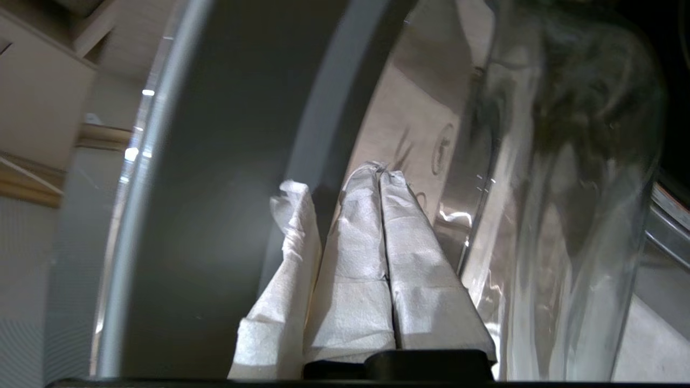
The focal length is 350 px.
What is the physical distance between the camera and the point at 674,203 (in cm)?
43.4

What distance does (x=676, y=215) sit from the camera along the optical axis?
0.439 meters

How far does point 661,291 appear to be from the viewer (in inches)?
23.88

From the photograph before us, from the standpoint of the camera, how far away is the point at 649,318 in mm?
655

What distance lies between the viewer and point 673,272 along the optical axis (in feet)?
1.688

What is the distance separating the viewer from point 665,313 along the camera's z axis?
2.112 feet
